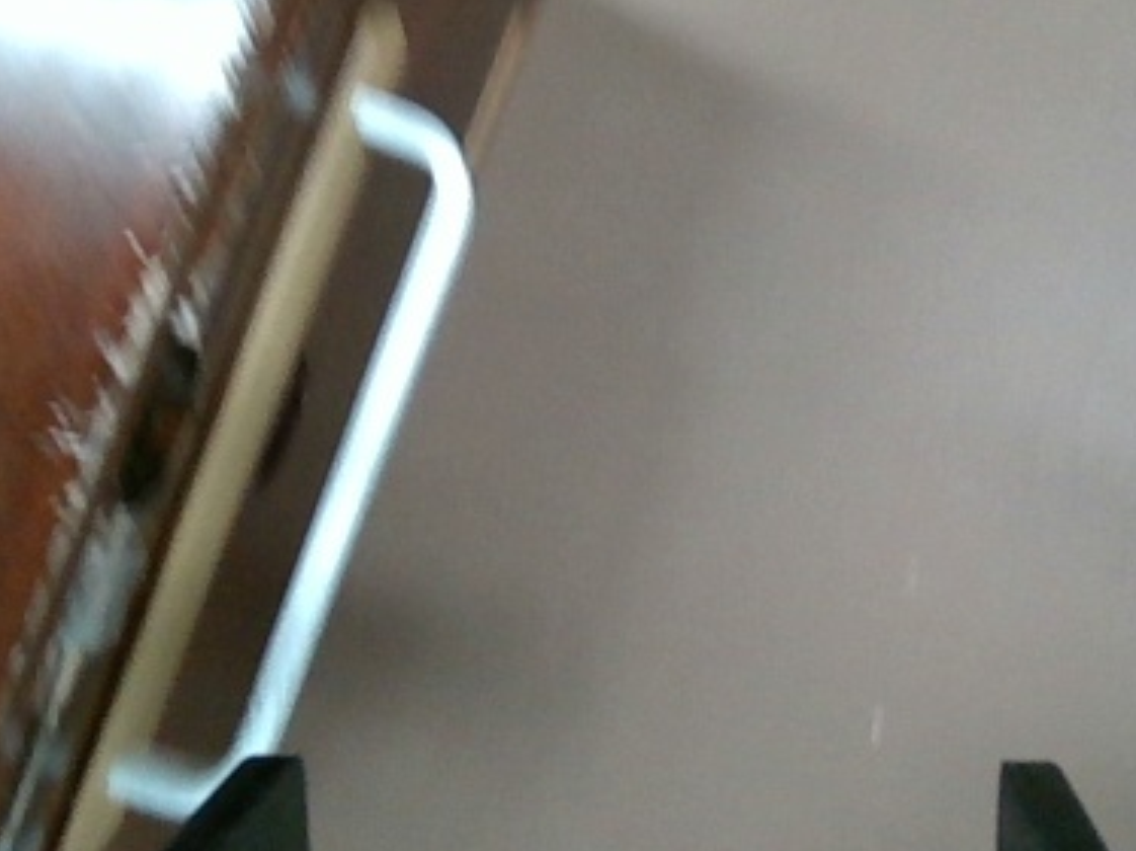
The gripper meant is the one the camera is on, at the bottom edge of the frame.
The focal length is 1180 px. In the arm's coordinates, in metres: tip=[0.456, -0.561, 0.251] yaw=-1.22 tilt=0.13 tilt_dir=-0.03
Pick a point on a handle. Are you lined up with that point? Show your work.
Handle: at (153, 782)
Going straight down, the gripper lands at: (664, 577)
Gap right in the image ~ -0.114 m
Gap up in the image ~ -0.023 m
Image right, in the arm's axes = (cos(yaw), sin(yaw)) = (cos(-1.22), sin(-1.22)) = (0.344, -0.939)
Image up, in the arm's axes = (-sin(yaw), cos(yaw)) = (0.939, 0.344)
Move = gap right * image right + gap up * image up = -0.114 * (0.344, -0.939) + (-0.023) * (0.939, 0.344) = (-0.061, 0.099) m
Target = tip + move = (0.456, -0.561) + (-0.061, 0.099) = (0.395, -0.462) m
Length of the move = sqrt((-0.061)**2 + 0.099**2) = 0.116 m
Lined up (within 0.02 m)? 0.116 >= 0.02, so no
